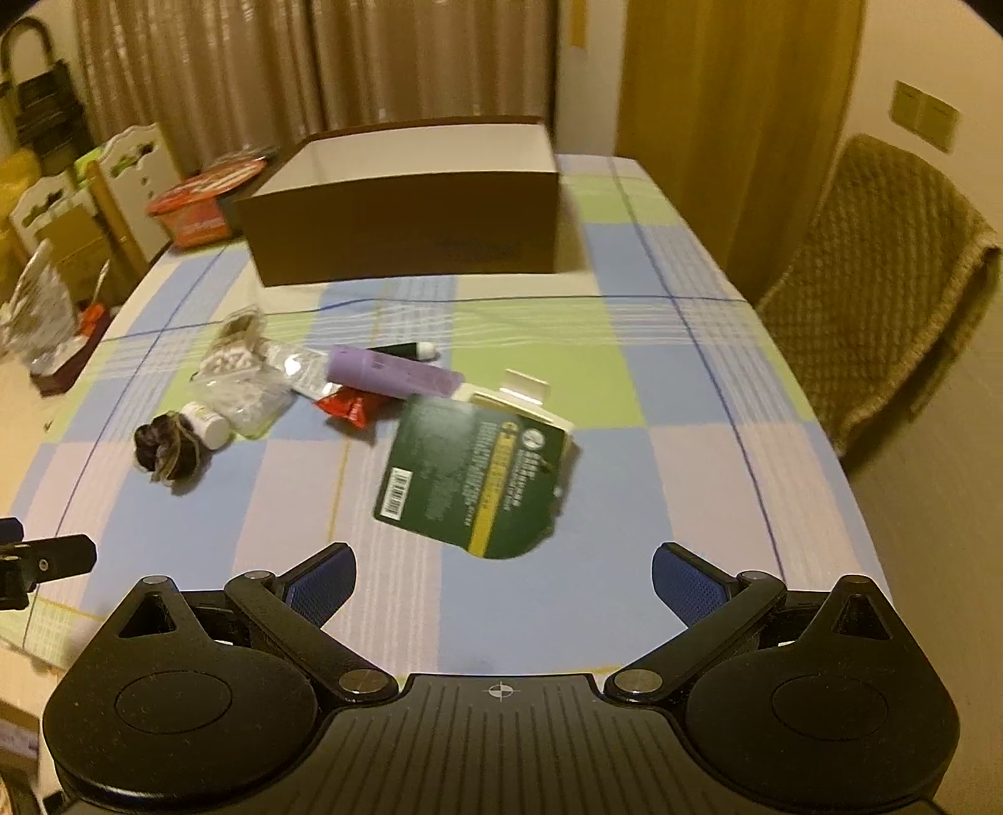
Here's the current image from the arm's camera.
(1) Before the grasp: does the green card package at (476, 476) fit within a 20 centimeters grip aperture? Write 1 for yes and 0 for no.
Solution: 1
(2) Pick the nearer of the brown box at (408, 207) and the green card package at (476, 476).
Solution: The green card package sits closer.
